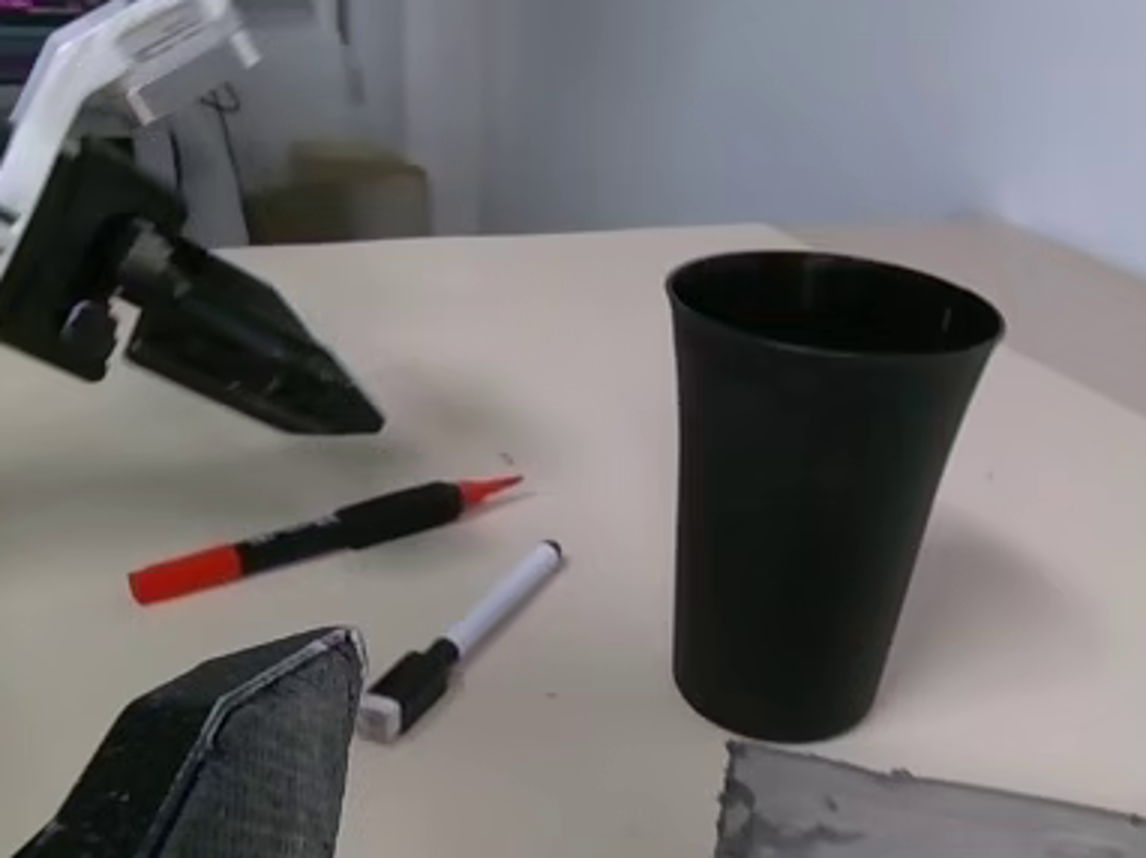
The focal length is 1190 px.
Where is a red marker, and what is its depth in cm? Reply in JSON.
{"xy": [433, 505], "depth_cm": 40.7}
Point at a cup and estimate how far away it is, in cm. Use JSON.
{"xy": [826, 370], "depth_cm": 26.0}
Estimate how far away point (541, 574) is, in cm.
38.5
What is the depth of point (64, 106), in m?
0.313
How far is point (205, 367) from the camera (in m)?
0.357
